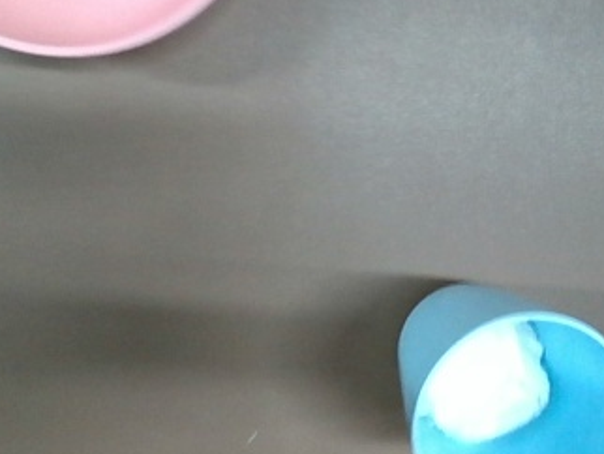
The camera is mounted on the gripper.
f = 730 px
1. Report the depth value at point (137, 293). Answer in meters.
0.305 meters.
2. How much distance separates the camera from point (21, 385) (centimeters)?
31.0 centimeters.
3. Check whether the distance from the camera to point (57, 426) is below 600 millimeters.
Yep.
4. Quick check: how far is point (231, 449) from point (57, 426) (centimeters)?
7.5 centimeters.
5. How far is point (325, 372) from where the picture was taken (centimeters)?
31.4 centimeters.
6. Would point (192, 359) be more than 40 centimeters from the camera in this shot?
Nope.
